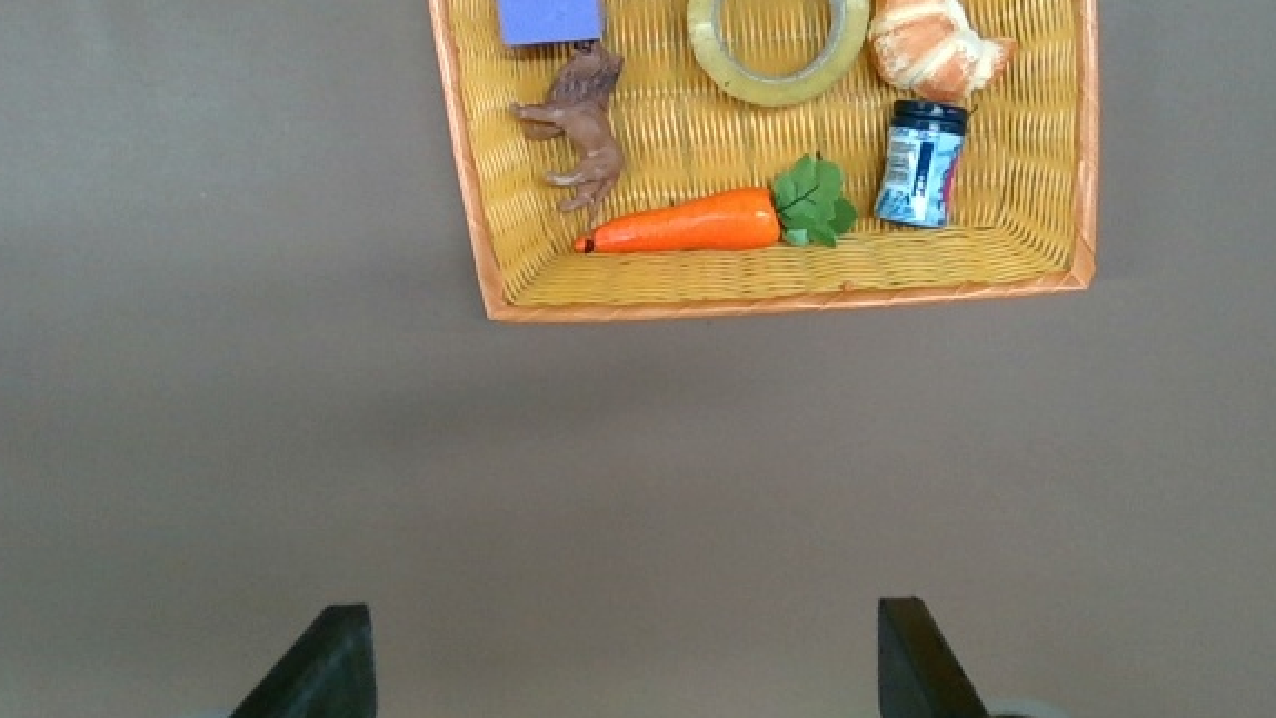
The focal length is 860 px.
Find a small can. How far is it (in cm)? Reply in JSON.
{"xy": [925, 136], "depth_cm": 54.2}
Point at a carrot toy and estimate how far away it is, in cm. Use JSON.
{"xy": [801, 210], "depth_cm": 57.0}
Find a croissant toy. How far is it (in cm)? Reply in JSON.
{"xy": [925, 43], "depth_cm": 52.6}
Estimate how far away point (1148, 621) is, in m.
0.647
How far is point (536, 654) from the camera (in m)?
0.684
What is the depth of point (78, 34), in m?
0.606
